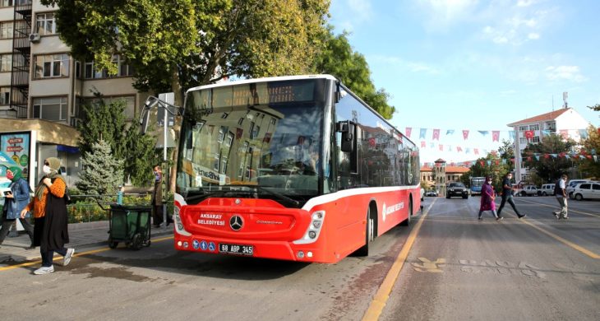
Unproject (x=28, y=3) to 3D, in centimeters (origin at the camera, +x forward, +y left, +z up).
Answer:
(3297, 2215, 1277)

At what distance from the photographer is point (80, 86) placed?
30.0 meters

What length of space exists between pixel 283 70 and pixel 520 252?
554 inches

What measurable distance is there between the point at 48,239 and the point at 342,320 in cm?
472

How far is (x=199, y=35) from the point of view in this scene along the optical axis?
18.2 meters

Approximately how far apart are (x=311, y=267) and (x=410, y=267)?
1661 mm

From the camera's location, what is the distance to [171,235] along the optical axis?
423 inches

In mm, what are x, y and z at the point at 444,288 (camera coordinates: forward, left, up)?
(5527, -1972, -1747)

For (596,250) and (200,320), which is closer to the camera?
(200,320)

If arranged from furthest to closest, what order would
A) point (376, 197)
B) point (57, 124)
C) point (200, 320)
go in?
point (57, 124) → point (376, 197) → point (200, 320)

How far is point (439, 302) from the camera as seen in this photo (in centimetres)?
490

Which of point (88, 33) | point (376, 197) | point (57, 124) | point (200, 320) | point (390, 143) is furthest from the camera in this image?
point (57, 124)

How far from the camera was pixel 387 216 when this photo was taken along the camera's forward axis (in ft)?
31.7

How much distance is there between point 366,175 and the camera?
7.67 meters

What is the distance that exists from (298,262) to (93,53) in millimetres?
17403

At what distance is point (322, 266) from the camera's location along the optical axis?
22.8ft

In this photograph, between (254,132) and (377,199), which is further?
(377,199)

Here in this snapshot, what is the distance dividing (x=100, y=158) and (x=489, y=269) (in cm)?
1750

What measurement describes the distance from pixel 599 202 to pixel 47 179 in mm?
37492

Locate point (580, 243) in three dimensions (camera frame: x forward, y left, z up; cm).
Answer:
(950, -660, -194)

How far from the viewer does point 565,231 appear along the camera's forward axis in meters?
11.8

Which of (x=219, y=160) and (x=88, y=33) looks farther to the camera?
(x=88, y=33)

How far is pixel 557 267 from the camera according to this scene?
6.80m
